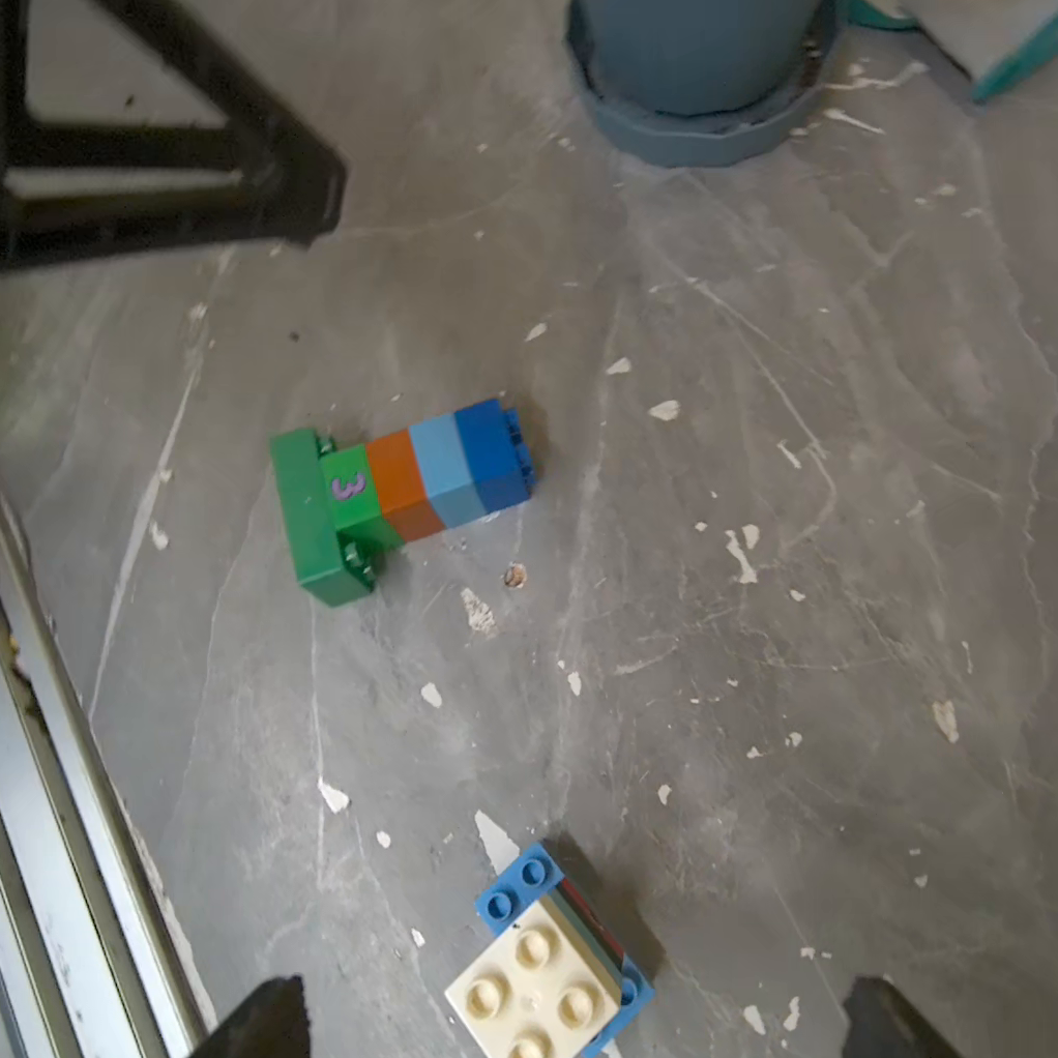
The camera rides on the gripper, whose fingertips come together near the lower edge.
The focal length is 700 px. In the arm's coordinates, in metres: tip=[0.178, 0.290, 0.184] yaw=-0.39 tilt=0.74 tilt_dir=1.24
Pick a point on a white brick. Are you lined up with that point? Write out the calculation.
White brick: pixel (535, 1001)
Where the gripper would land if lowered straight down: (580, 933)
Error right in the picture ≈ -0.011 m
Error up in the picture ≈ -0.014 m
Picture right, in the arm's axes = (cos(yaw), sin(yaw)) = (cos(-0.39), sin(-0.39)) = (0.925, -0.380)
Picture up, in the arm's axes = (-sin(yaw), cos(yaw)) = (0.380, 0.925)
Move = error right × picture right + error up × picture up = -0.011 × (0.925, -0.380) + (-0.014) × (0.380, 0.925) = (-0.015, -0.009) m
Target = tip + move = (0.178, 0.290) + (-0.015, -0.009) = (0.163, 0.281) m
Distance to move = √((-0.015)² + (-0.009)²) = 0.017 m
Lined up (within 0.02 m)? 0.017 < 0.02, so yes
